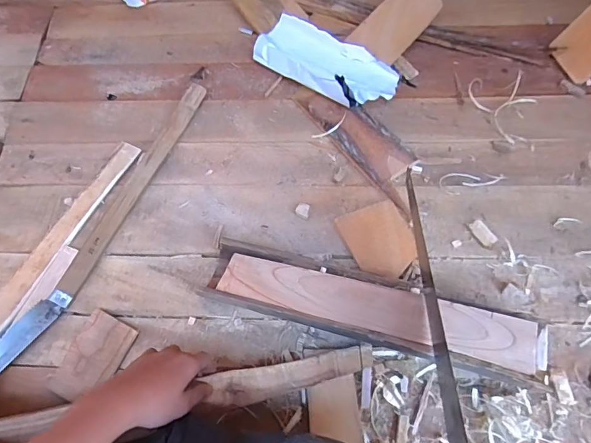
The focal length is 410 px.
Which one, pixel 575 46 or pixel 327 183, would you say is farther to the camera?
pixel 575 46

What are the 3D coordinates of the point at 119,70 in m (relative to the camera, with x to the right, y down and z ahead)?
(-0.341, -0.292, 0.772)

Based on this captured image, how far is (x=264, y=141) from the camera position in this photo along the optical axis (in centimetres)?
71.3

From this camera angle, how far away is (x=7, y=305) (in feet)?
1.852

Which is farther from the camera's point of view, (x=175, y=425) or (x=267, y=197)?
(x=267, y=197)

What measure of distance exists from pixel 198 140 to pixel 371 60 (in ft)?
1.097

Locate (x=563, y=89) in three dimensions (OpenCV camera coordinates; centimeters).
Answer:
(46.0, -22.9, 75.7)

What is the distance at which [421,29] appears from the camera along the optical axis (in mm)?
789

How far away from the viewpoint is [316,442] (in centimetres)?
35.7

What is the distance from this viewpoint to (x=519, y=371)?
491mm

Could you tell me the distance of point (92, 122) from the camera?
717 millimetres

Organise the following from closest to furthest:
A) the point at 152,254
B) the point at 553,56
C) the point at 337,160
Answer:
the point at 152,254, the point at 337,160, the point at 553,56

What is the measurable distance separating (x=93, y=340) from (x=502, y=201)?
0.630 m

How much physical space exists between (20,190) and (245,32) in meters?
0.509

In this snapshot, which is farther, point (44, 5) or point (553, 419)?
point (44, 5)

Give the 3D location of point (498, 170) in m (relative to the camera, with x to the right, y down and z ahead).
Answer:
(0.321, -0.081, 0.689)

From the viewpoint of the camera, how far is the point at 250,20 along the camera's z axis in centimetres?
80.9

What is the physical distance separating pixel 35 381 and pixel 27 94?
53.0 cm

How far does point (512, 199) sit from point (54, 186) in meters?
0.735

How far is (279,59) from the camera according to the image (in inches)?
29.32

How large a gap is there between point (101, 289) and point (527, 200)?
0.654m

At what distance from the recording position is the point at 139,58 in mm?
793

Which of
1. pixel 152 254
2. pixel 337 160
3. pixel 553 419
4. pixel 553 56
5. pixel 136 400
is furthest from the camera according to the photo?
pixel 553 56
